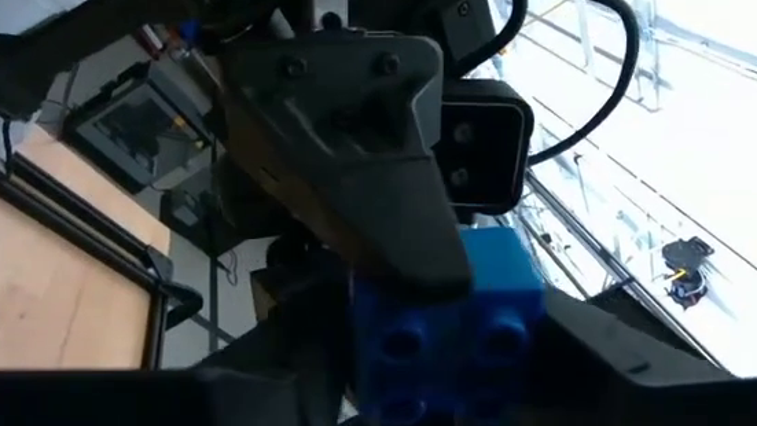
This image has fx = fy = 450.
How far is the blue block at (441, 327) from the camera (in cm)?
7.8
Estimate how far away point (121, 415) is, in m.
0.035
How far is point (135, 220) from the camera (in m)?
0.798
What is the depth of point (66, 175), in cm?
69.6
